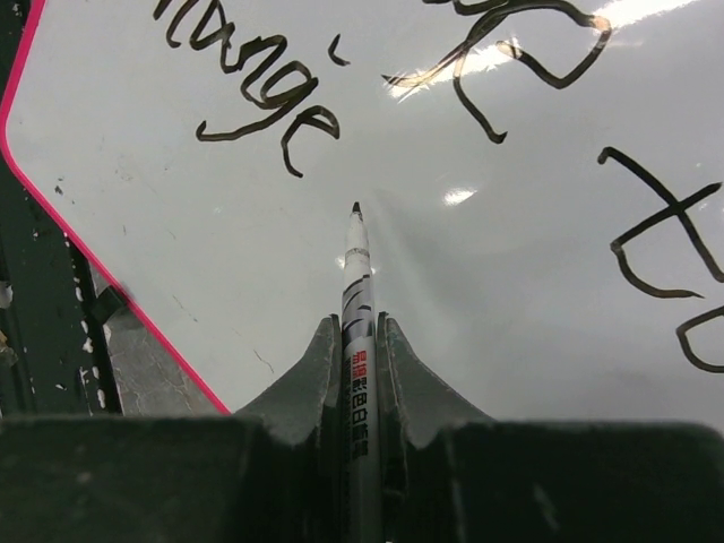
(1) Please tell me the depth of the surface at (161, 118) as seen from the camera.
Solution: 23.3 cm
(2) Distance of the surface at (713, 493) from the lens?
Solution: 3.0 cm
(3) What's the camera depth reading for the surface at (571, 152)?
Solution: 16.6 cm
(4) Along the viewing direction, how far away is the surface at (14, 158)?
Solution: 28.6 cm
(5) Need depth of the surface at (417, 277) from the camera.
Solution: 20.6 cm
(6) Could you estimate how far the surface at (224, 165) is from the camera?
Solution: 22.7 cm
